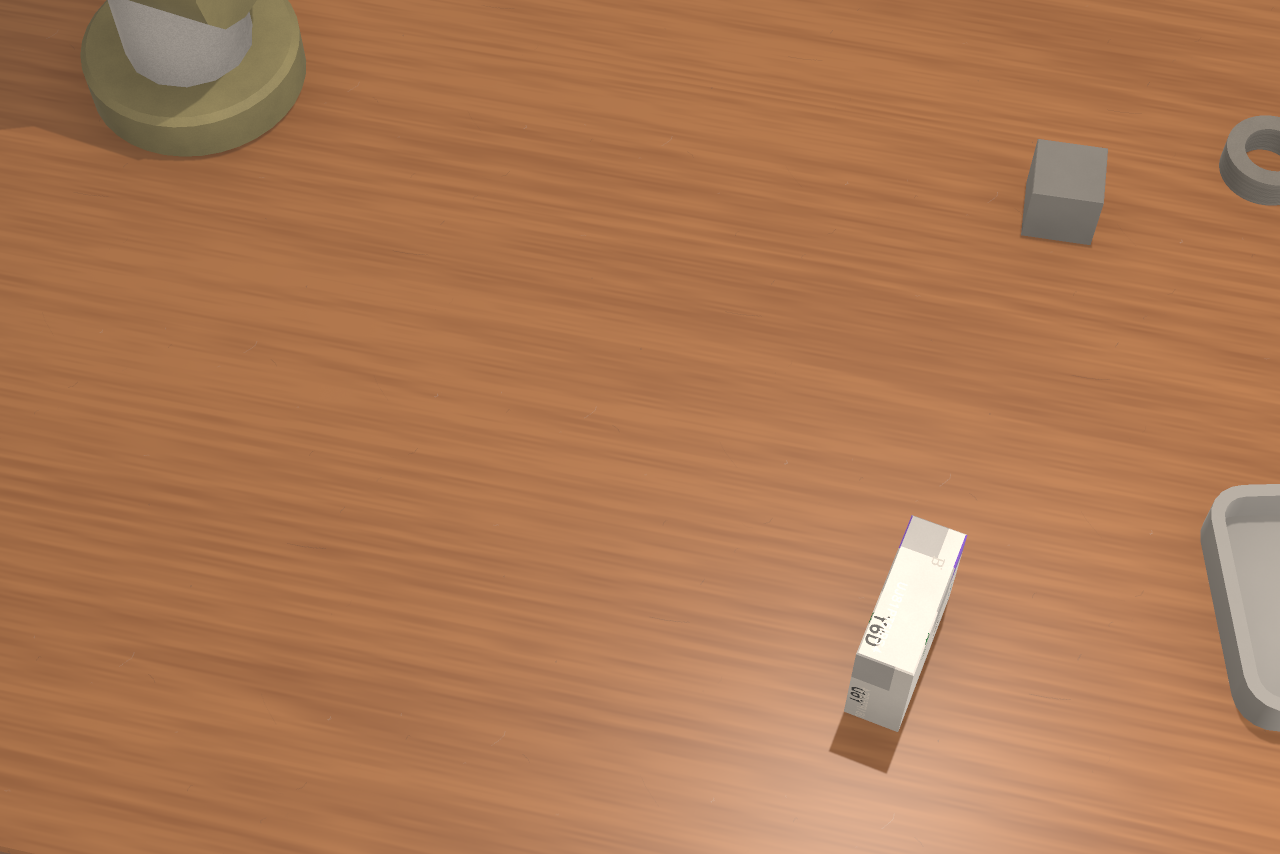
| depth of the box near (904, 623) (millimetres) | 941 |
| the cube near (1064, 191) distance from viewpoint (millimetres) | 1115 |
| depth reading for the spot at (1255, 119) (millimetres) | 1170 |
